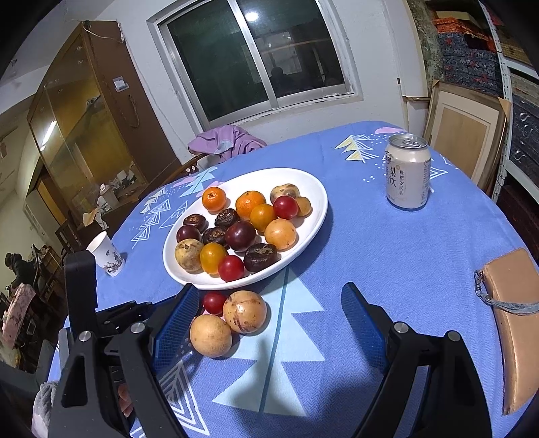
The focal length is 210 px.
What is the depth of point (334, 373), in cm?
13.5
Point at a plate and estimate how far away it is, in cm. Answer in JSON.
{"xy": [264, 180], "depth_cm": 37.3}
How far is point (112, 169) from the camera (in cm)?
131.3
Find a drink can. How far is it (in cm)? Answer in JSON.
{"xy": [407, 151], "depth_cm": 19.3}
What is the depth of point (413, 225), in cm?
21.8
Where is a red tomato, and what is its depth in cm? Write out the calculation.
Position in the image: (231, 268)
Edge pixels: (217, 271), (243, 264)
Span in the image = √((243 - 217)² + (271 - 264)²) = 27 px
Real span ≈ 3.0 cm
Distance from the camera = focal length × real span / span in the image = 210 × 3.0 / 27 = 23.3 cm
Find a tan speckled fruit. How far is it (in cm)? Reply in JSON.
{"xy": [244, 309], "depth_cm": 17.9}
